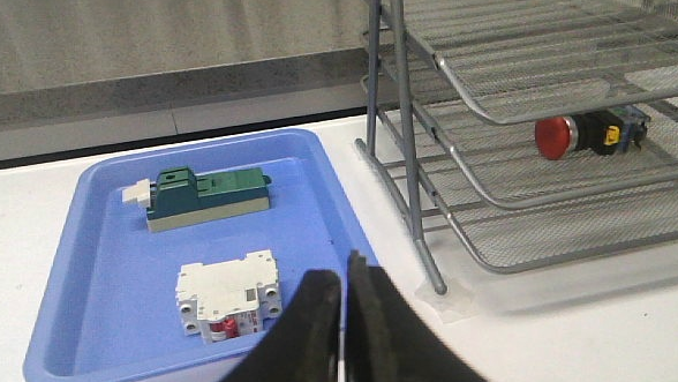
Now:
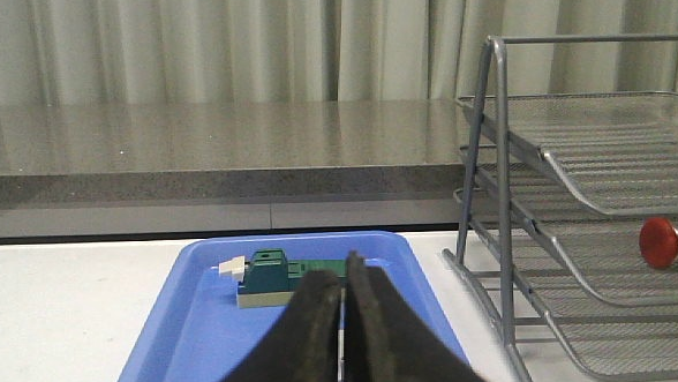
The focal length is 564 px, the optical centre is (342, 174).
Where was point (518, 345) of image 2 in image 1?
[426, 236]
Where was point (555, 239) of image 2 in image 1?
[453, 148]
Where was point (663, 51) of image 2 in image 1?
out of view
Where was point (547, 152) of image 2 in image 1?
[442, 61]
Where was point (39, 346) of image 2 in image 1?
out of view
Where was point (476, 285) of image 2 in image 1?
[386, 177]
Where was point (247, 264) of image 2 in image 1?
[153, 187]
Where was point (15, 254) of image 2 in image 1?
out of view
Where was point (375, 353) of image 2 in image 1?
on the gripper
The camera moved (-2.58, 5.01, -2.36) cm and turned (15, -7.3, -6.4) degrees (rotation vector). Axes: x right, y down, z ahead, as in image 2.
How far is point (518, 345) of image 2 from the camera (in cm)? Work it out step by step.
In image 1: (426, 236)
Lens distortion: small
Corrected for the turn = (426, 236) rotated by (-15, 7.3, 6.4) degrees = (493, 412)
Disparity in y = 412 − 345 = 67 px
Pixels from centre = 412 − 174 = 238 px
Depth = (focal length × move down − pixels from centre × move ahead) / disparity = (564 × 5.01 − 238 × (-2.36)) / 67 = (2825.64 − (-561.68)) / 67 = 3387.32 / 67 = 50.6 cm
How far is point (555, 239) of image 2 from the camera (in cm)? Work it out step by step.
In image 1: (453, 148)
Lens distortion: small
Corrected for the turn = (453, 148) rotated by (-15, 7.3, 6.4) degrees = (528, 317)
Disparity in y = 317 − 239 = 78 px
Pixels from centre = 317 − 174 = 143 px
Depth = (focal length × move down − pixels from centre × move ahead) / disparity = (564 × 5.01 − 143 × (-2.36)) / 78 = (2825.64 − (-337.48)) / 78 = 3163.12 / 78 = 40.6 cm
